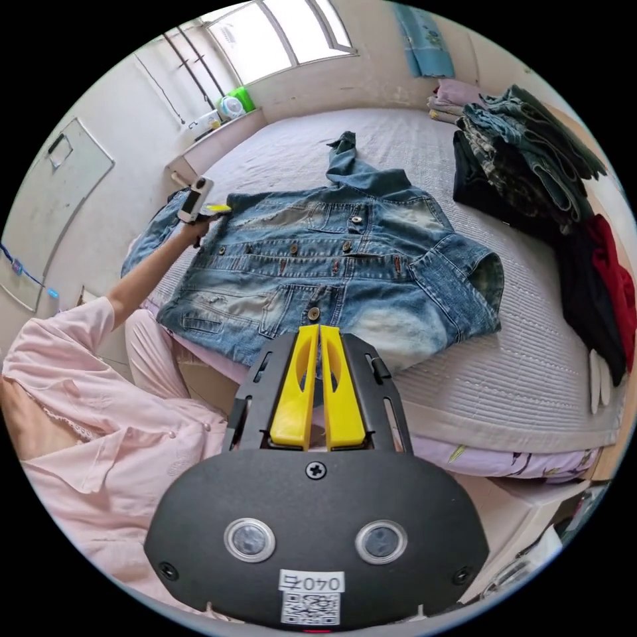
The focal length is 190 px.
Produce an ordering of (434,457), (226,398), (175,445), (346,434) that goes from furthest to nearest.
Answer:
(226,398) > (175,445) > (434,457) > (346,434)

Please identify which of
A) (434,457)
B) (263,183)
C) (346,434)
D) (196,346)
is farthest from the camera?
(263,183)

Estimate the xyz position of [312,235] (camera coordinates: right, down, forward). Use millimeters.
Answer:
(-17, -204, 395)

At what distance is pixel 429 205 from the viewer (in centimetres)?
34.6

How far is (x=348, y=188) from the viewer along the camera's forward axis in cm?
40.0

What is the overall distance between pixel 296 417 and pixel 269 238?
449mm

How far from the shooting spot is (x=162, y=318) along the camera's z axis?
1.380 feet

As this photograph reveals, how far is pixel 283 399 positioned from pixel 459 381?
0.297 meters

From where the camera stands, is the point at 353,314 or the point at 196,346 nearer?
the point at 353,314

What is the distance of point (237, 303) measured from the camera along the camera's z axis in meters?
0.379

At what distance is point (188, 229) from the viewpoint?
1.274 ft

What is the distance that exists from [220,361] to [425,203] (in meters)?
0.609

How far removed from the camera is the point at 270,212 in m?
0.478

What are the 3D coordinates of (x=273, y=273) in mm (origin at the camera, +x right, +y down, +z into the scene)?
(-101, -115, 386)

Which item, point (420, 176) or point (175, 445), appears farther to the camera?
point (420, 176)

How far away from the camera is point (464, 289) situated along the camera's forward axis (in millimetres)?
247

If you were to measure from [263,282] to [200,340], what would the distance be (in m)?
0.201

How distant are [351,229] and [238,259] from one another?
284 mm

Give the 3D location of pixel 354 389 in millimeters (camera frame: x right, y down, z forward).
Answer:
(15, 27, 77)

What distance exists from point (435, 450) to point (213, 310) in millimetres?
523

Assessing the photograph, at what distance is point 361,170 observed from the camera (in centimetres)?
46.3

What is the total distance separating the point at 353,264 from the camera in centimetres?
33.3

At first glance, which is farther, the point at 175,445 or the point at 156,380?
the point at 156,380
